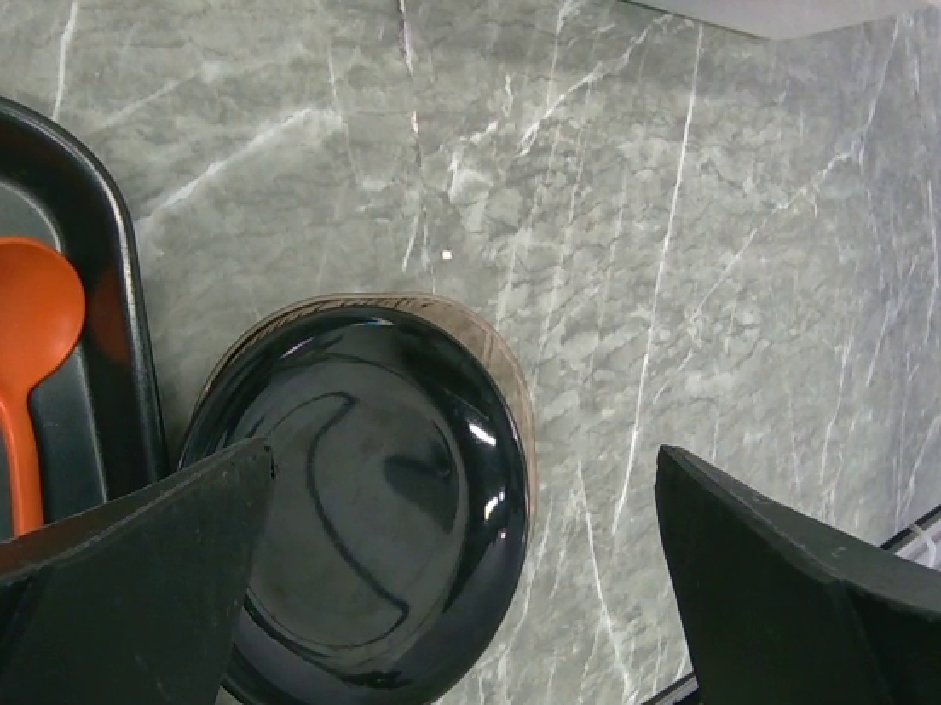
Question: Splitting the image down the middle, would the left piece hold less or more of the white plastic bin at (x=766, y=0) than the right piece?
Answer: less

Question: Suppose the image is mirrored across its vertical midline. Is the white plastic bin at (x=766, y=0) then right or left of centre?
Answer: left

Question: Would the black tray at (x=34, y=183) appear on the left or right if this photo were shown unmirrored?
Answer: left

